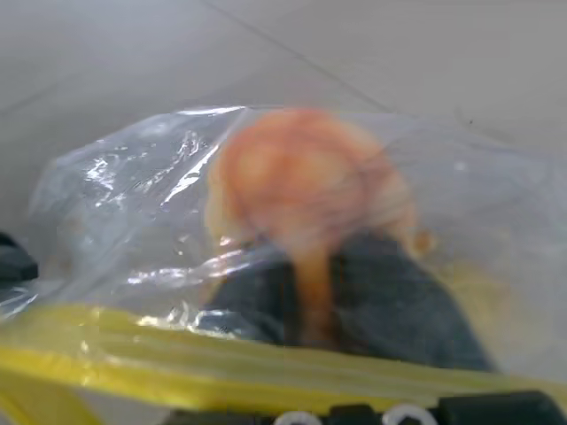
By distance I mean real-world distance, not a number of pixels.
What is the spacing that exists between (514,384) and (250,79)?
19.8 centimetres

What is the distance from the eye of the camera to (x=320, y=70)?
216 mm

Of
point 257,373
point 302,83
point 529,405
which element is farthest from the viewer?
point 302,83

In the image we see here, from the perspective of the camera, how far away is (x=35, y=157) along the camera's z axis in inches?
8.25

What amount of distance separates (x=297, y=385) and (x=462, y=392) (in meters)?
0.040

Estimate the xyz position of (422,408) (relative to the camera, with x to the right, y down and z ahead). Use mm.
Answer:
(28, 39, 68)

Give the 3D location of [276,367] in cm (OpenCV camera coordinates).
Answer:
(0.0, 4.6, 10.3)

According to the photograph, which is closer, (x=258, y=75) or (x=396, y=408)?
(x=396, y=408)

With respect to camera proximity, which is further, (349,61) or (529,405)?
(349,61)

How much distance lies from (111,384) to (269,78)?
182 millimetres

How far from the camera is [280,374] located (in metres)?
0.098

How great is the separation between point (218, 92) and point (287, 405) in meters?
0.179

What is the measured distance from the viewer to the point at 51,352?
10.2 centimetres

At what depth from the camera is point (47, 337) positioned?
10.7 centimetres

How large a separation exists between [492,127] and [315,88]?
0.317ft

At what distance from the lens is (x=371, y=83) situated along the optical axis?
204 mm

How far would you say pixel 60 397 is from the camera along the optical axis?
11.1cm

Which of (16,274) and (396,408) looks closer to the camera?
(396,408)

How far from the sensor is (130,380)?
0.095 metres

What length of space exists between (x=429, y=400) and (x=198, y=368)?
6.0 centimetres

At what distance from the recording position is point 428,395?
0.087 m

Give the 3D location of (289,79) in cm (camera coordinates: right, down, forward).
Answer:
(0.7, -8.1, 21.4)

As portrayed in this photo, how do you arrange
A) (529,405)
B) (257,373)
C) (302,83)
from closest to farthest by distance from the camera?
(529,405) < (257,373) < (302,83)
